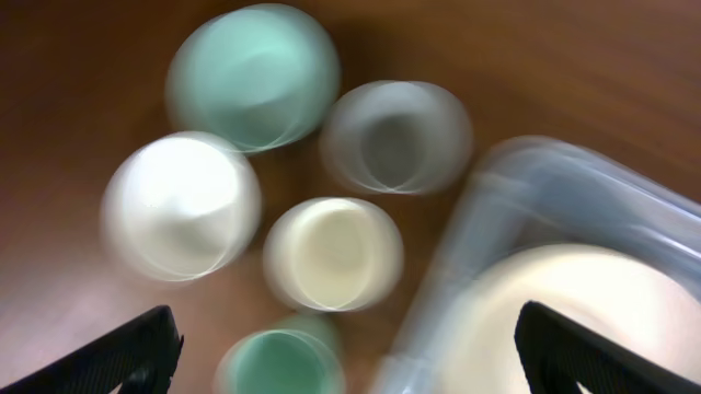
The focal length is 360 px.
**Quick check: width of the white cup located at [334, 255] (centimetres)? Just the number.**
12.7

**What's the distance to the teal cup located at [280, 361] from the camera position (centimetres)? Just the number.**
30.9

